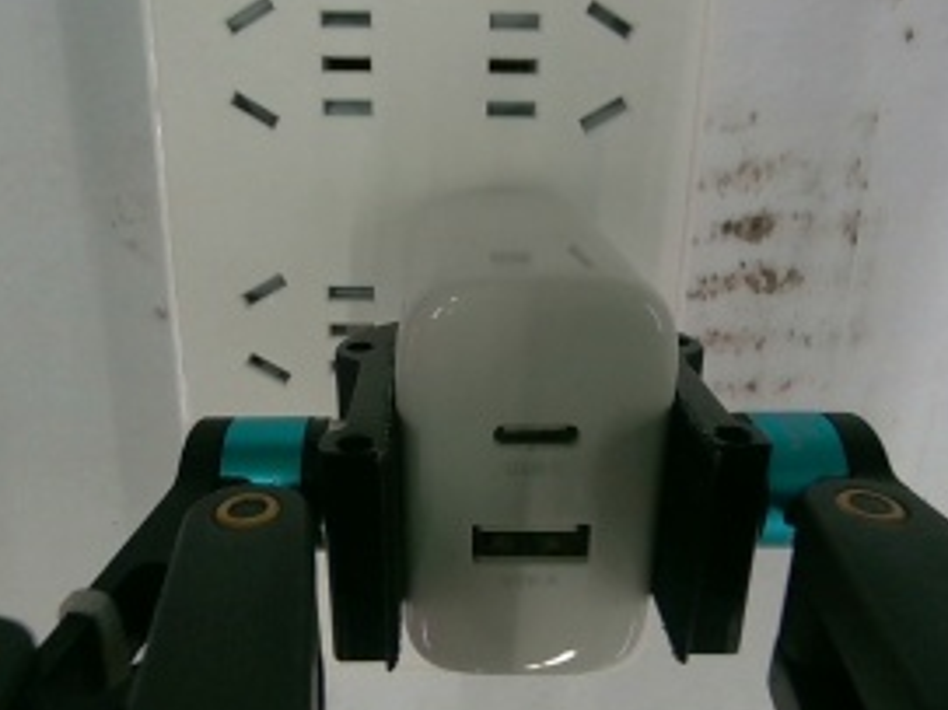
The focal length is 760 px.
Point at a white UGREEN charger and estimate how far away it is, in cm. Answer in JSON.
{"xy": [533, 334], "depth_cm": 8.2}
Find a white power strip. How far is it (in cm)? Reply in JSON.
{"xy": [400, 68], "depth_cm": 11.4}
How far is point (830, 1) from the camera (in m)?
0.139
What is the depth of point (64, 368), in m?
0.159
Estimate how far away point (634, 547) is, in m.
0.090
